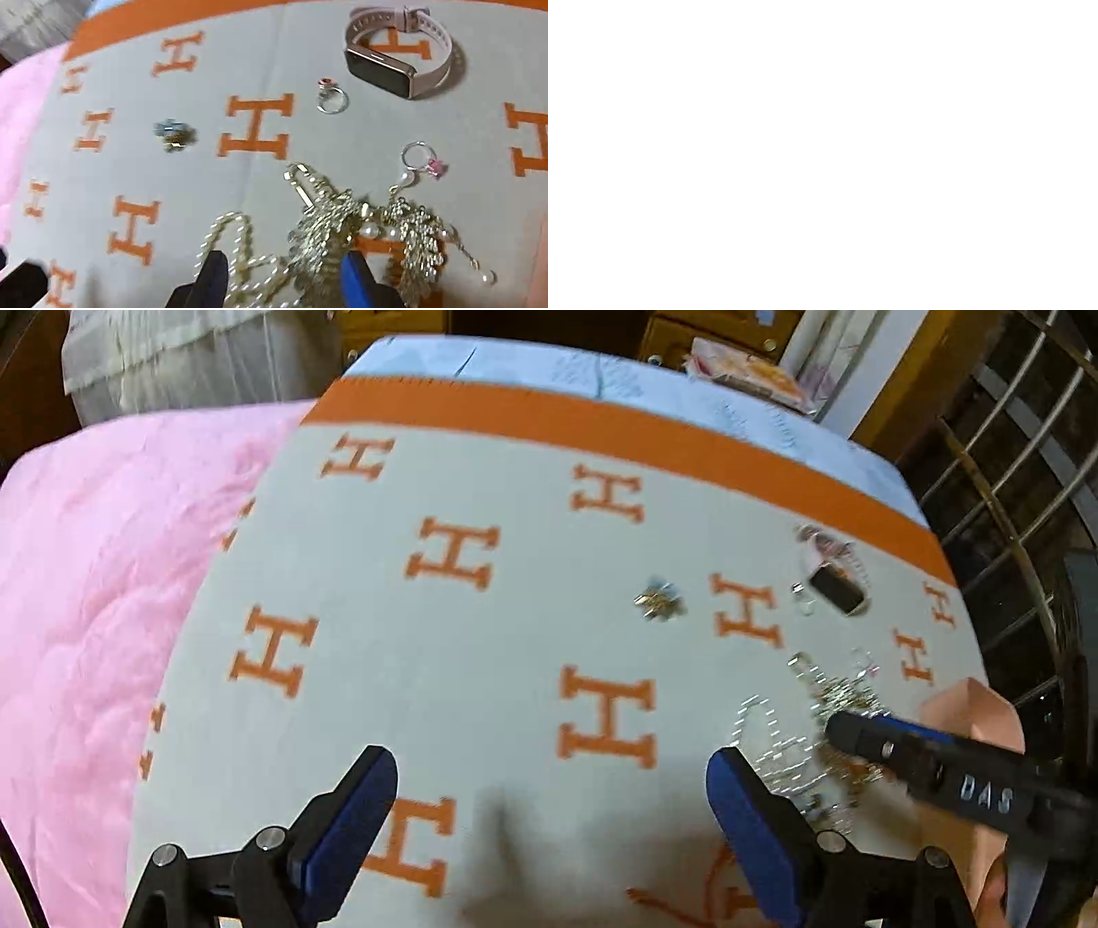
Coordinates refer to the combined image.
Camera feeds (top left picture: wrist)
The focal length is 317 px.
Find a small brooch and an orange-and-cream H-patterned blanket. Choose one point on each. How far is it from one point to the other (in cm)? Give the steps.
Small brooch: at (175, 133), depth ≈ 20.6 cm
Orange-and-cream H-patterned blanket: at (258, 69), depth ≈ 20.9 cm
Offset across the image ≈ 7.2 cm
Depth offset = 20.9 − 20.6 = 0.3 cm
Straight-line distance = √(offset across the image² + depth offset²) = √(7.2² + 0.3²) = 7.2 cm
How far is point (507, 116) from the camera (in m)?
0.144
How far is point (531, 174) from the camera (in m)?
0.130
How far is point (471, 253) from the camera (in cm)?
13.1
